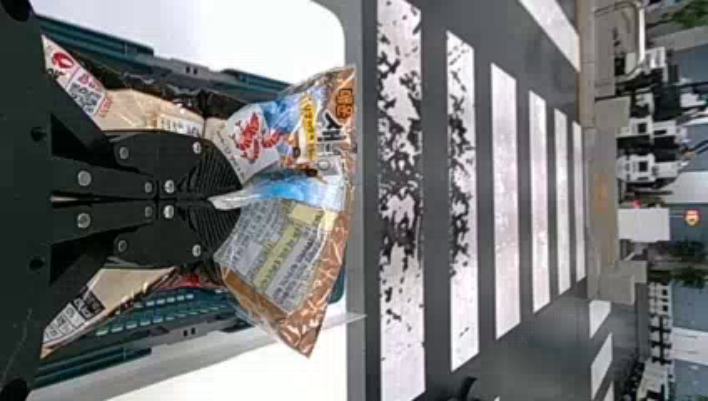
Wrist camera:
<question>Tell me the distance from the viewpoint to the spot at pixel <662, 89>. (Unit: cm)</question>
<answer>716.6 cm</answer>
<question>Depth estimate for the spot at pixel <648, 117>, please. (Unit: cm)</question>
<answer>699.4 cm</answer>
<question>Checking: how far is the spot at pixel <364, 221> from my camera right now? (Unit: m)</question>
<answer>1.766 m</answer>
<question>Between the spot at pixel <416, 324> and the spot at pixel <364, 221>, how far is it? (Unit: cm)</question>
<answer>75.5 cm</answer>
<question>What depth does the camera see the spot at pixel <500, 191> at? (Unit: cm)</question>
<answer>299.9 cm</answer>
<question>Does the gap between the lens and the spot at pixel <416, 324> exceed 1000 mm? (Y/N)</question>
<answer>Y</answer>
